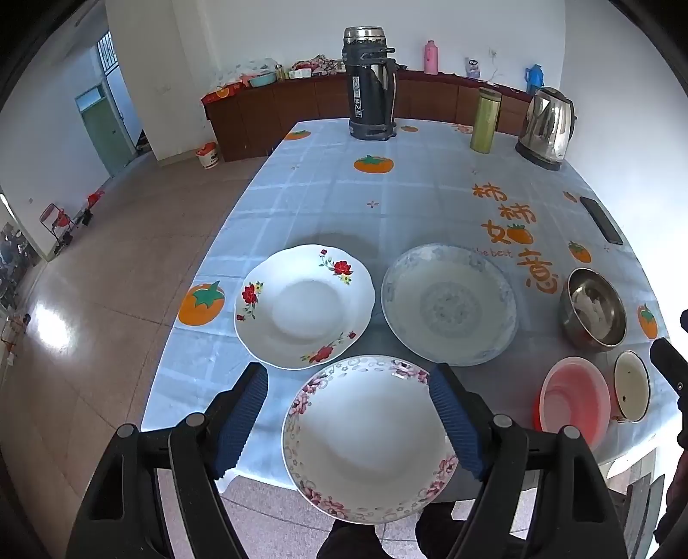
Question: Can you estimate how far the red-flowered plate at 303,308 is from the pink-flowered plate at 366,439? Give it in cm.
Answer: 18.0 centimetres

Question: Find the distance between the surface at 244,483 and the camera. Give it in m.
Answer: 0.855 metres

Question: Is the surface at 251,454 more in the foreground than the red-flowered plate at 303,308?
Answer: Yes

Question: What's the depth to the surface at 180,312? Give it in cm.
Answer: 36.0 centimetres

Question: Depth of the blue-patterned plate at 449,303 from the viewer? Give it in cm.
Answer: 32.1 centimetres

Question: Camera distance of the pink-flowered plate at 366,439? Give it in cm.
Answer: 24.6 centimetres

